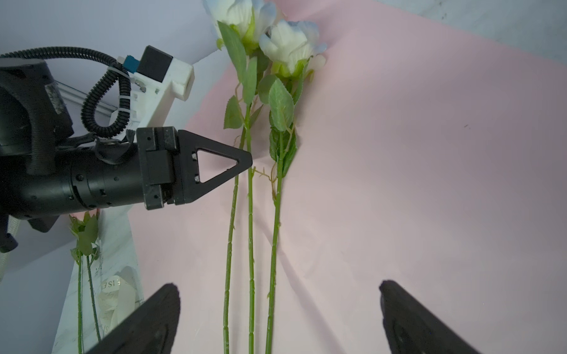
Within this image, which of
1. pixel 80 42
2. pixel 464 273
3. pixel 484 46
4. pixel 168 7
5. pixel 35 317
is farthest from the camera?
pixel 35 317

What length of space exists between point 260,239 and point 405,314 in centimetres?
19.3

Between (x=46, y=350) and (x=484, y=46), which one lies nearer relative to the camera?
(x=484, y=46)

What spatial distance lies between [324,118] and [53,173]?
256mm

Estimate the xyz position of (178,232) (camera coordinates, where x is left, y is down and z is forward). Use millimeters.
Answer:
(172, 85, 343)

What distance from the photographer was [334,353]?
7.54 inches

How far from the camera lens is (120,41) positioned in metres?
0.417

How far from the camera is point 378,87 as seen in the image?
0.220 m

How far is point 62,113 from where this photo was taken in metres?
0.161

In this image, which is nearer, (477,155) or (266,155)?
(477,155)

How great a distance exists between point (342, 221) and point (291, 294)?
0.294 ft

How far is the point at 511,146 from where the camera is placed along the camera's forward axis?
160 mm

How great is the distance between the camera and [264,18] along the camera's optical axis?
0.739 feet

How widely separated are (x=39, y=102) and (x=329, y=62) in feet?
0.886

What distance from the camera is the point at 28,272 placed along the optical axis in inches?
20.52

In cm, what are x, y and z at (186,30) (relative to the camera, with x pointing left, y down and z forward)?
(18.3, -25.8, 38.6)

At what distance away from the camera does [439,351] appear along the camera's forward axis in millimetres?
64

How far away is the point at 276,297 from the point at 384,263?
116 millimetres

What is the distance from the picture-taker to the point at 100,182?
17.6 cm

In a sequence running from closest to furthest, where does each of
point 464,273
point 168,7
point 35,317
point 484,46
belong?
point 464,273, point 484,46, point 168,7, point 35,317

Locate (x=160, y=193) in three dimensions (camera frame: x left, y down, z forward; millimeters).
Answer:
(103, 13, 173)

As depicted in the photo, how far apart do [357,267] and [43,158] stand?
0.269 m

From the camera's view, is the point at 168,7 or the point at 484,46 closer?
the point at 484,46
